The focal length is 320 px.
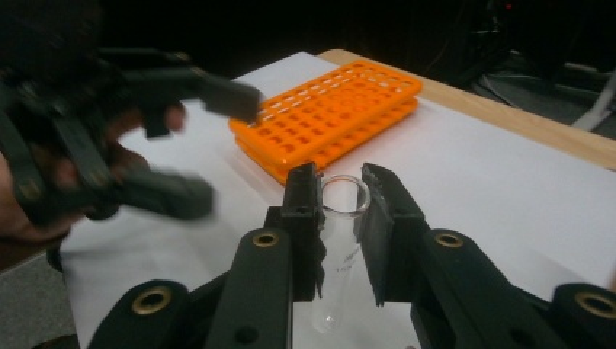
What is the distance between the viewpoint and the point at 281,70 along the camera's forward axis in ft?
1.983

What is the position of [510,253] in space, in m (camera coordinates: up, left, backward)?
(-0.070, -0.179, -0.276)

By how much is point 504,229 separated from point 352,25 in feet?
5.030

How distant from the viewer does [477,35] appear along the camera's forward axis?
155.0 cm

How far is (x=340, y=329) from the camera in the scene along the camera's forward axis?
0.241 m

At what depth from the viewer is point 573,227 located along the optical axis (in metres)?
0.290

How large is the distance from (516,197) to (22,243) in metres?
0.425

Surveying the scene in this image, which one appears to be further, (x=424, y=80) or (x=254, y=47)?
(x=254, y=47)

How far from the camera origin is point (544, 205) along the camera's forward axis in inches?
12.22

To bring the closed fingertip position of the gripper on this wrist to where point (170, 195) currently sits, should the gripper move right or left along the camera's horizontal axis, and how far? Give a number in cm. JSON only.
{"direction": "left", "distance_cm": 6.6}

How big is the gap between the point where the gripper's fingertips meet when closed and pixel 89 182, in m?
0.101

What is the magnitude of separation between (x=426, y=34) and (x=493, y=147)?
4.344 feet

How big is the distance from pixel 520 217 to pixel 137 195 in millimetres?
328

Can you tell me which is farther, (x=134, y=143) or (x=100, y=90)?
(x=134, y=143)

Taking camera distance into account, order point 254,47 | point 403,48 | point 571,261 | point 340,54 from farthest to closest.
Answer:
point 403,48 → point 254,47 → point 340,54 → point 571,261

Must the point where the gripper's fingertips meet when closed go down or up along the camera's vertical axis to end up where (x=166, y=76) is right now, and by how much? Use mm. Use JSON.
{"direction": "up", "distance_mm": 66}

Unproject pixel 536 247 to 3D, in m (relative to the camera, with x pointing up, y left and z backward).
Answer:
(-0.066, -0.203, -0.277)

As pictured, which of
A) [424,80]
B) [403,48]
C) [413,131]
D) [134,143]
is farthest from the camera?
[403,48]

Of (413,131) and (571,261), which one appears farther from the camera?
(413,131)

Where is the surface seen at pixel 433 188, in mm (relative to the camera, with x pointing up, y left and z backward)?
(-16, -137, -342)

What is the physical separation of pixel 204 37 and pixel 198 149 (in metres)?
0.825

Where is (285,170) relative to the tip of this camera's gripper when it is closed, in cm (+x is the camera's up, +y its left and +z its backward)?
(1.0, 3.3, -23.4)

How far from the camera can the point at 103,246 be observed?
32.4 cm

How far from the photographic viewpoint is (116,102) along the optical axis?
18.0 centimetres

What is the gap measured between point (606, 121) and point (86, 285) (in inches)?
74.21

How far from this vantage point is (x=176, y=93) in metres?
0.196

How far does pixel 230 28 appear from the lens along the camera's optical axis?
115.6cm
